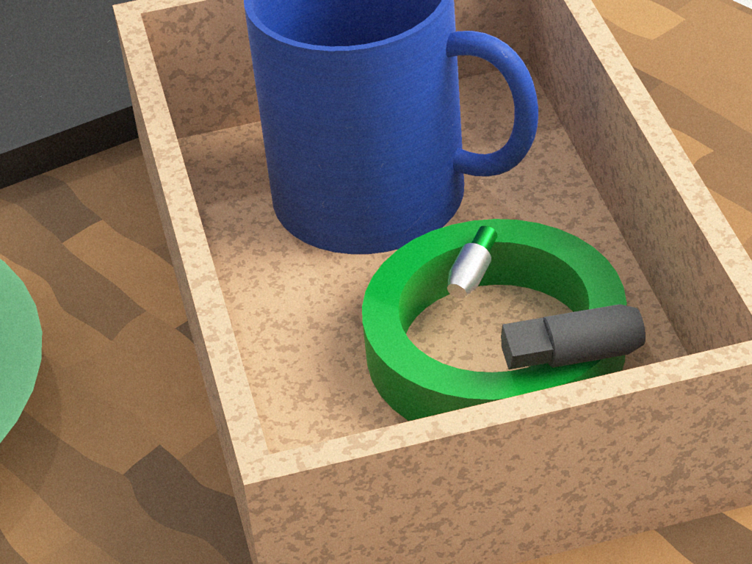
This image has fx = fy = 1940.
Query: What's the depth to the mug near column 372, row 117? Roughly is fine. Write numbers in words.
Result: seventy-nine centimetres
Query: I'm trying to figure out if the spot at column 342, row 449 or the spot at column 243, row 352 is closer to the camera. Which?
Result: the spot at column 342, row 449
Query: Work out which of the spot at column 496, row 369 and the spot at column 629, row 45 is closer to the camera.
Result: the spot at column 496, row 369
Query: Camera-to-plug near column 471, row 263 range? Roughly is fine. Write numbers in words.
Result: seventy-eight centimetres
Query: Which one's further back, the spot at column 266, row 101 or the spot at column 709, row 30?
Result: the spot at column 709, row 30
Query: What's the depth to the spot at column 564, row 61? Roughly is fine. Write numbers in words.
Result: eighty-six centimetres
